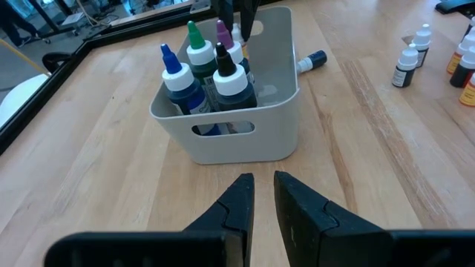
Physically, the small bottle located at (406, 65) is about 48 millimetres in length.
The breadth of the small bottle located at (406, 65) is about 18 millimetres.
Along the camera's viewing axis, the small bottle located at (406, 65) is 255 millimetres out.
